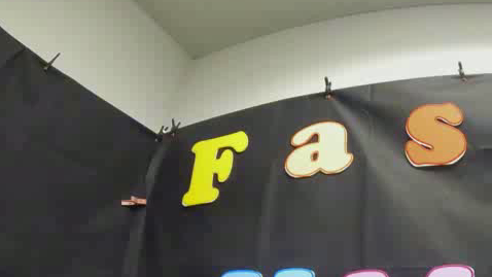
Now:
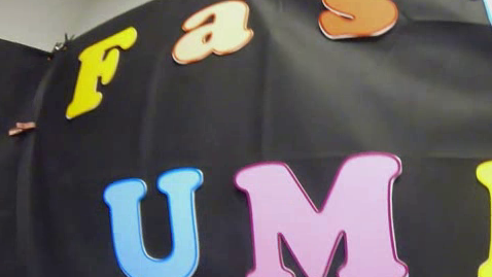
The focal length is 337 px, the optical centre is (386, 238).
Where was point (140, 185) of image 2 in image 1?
[257, 276]
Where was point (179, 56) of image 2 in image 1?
[291, 170]
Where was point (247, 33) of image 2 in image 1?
[348, 157]
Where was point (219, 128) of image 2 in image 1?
[327, 237]
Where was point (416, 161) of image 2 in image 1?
[485, 270]
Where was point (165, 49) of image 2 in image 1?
[277, 161]
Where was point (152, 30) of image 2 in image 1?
[261, 136]
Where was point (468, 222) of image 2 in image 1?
out of view
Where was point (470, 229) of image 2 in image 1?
out of view
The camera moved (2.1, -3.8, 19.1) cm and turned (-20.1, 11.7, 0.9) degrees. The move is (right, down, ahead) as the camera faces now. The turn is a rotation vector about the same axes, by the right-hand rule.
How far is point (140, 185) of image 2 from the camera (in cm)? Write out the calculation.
Match in image 1: (257, 276)
Lens distortion: too large to triangulate
Depth ≈ 66.6 cm
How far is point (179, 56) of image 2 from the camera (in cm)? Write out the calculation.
Match in image 1: (291, 170)
Lens distortion: too large to triangulate
Depth ≈ 64.3 cm
